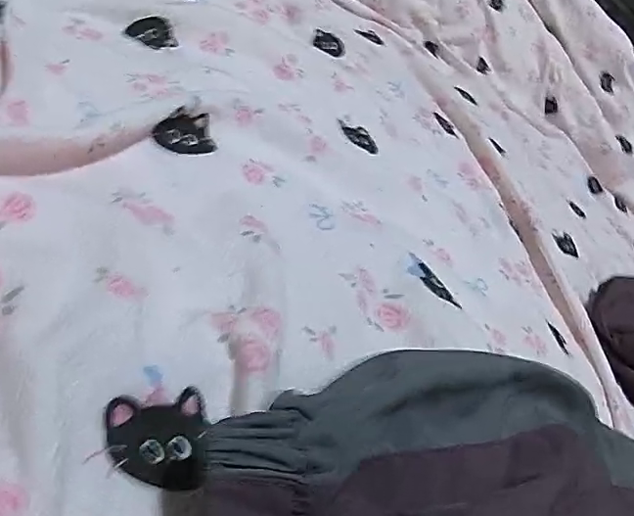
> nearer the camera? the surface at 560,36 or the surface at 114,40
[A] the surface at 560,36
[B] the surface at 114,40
[B]
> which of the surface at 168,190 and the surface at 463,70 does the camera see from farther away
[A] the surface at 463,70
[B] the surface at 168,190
[A]
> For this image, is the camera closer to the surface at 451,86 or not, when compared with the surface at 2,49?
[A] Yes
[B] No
[B]
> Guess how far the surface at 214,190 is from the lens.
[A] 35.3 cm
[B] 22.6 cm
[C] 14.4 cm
[B]
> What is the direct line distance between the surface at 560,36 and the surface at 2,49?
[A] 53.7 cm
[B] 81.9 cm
[B]
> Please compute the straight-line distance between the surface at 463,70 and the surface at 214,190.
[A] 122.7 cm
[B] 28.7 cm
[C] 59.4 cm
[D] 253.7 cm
[C]
